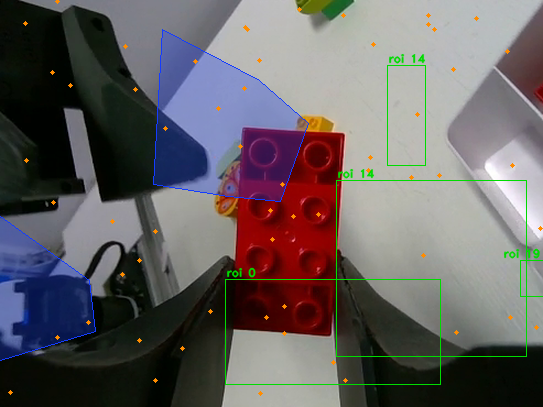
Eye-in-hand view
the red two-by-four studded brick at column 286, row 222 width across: 1.2 inches
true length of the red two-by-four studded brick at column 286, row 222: 2.4 inches
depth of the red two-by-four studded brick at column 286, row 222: 5.2 inches
